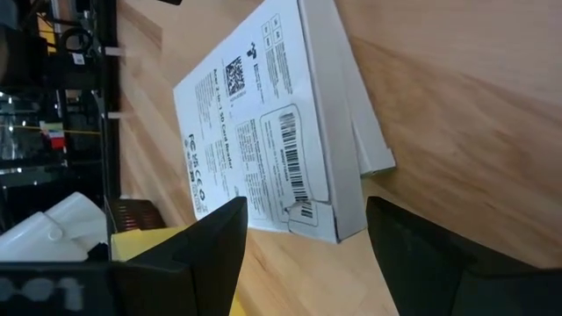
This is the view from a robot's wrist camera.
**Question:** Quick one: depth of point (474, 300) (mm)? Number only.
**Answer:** 55

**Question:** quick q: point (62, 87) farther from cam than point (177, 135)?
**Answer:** Yes.

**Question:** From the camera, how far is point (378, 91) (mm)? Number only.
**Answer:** 106

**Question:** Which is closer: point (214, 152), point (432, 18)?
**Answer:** point (432, 18)

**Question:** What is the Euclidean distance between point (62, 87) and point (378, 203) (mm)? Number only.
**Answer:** 509

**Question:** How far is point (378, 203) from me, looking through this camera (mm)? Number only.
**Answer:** 99

